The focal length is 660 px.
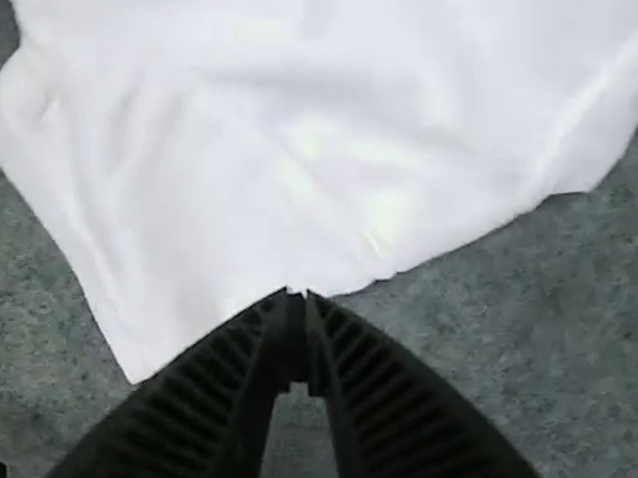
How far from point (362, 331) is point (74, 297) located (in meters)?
0.157

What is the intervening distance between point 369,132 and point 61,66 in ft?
0.333

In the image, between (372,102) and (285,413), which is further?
(285,413)

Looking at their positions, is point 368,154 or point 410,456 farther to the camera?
point 368,154

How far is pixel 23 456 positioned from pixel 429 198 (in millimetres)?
190

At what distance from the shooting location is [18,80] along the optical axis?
8.30 inches

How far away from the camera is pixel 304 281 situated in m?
0.244

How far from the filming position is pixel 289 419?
0.269 metres

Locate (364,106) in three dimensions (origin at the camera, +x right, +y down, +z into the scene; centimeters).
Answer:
(1.5, -4.4, 22.1)

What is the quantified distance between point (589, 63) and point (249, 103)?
0.114 m

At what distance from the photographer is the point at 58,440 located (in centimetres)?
26.4

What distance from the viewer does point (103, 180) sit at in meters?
0.226

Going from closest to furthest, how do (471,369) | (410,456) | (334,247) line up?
(410,456), (334,247), (471,369)

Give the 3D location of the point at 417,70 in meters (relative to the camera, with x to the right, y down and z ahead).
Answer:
(0.033, -0.056, 0.218)

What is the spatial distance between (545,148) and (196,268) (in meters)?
0.131

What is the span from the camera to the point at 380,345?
113 millimetres

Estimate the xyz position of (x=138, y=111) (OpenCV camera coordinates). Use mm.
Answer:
(-59, -42, 217)

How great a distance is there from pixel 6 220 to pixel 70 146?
3.6 centimetres

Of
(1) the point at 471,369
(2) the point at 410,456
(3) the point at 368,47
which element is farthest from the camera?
(1) the point at 471,369

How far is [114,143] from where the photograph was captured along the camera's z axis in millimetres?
221

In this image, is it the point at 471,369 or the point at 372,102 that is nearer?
the point at 372,102

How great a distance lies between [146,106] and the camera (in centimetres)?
21.6

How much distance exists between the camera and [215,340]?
116mm
